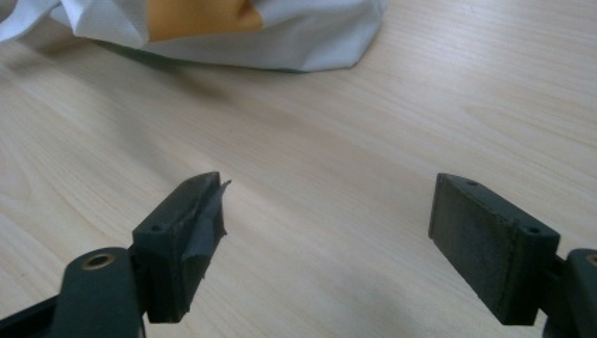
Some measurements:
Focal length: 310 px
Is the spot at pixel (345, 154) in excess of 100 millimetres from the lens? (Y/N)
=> Y
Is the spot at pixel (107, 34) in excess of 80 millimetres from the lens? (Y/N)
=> Y
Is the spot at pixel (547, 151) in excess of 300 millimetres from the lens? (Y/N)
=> N
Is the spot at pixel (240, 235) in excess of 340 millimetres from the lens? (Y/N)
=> N
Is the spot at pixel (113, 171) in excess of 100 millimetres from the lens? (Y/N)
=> Y
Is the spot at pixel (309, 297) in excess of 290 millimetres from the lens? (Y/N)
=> N
